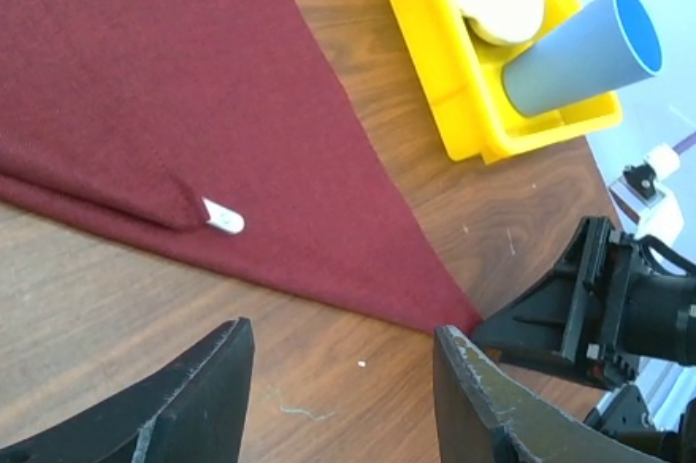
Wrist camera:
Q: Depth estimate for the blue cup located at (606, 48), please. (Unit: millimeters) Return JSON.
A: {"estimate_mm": 529}
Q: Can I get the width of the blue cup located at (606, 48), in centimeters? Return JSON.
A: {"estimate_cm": 7.2}
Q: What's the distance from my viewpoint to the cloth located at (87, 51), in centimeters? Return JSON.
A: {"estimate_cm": 33.1}
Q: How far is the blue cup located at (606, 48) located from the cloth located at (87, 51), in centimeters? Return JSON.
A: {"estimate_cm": 41.0}
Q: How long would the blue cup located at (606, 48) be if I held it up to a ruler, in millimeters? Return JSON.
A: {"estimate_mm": 141}
